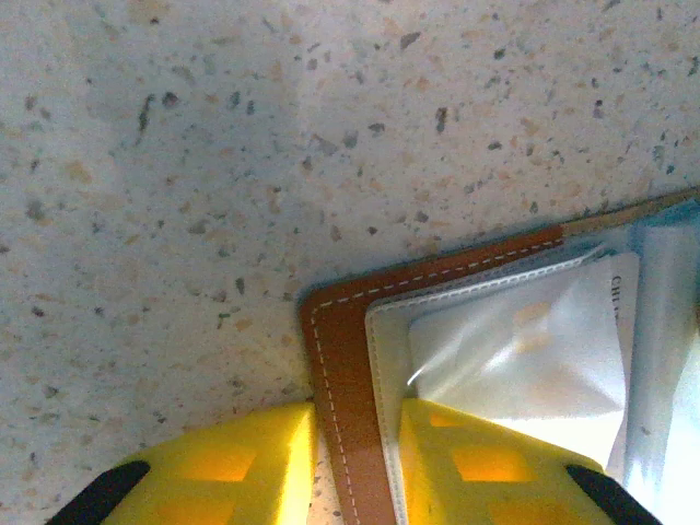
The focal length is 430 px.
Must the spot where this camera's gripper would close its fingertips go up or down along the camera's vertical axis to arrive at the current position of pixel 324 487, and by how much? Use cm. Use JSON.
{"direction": "down", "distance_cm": 1.8}

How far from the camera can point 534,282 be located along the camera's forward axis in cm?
8.8

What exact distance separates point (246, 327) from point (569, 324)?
6.9 cm

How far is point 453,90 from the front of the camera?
0.243 feet

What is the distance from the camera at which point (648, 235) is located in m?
0.092

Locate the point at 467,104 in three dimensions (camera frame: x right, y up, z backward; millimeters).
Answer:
(21, 28, -76)

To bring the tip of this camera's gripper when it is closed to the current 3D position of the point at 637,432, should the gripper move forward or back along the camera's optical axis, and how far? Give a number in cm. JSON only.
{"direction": "forward", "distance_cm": 1.7}

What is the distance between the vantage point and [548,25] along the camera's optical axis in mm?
75

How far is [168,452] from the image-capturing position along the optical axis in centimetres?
6.6

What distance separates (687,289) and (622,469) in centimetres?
5.5

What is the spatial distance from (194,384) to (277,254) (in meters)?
0.030

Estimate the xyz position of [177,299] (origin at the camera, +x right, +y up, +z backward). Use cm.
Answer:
(-2.9, -0.6, -7.3)

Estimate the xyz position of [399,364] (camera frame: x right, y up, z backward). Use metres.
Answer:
(0.010, -0.021, -0.086)

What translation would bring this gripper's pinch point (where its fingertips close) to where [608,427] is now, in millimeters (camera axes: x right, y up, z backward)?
(63, -7, -12)

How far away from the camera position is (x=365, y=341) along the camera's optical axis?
0.273 ft

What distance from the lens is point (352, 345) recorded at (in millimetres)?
83

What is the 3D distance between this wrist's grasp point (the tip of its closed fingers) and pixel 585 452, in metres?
0.061

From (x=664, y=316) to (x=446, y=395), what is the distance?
0.179ft

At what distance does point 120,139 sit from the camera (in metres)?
0.062

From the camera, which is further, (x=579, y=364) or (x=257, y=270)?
(x=579, y=364)

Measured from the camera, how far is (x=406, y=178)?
7.8cm

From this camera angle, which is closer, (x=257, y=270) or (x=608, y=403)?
(x=257, y=270)

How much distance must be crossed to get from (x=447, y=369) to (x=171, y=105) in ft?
0.230

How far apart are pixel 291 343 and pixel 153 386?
2.6 centimetres

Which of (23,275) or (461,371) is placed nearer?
(23,275)
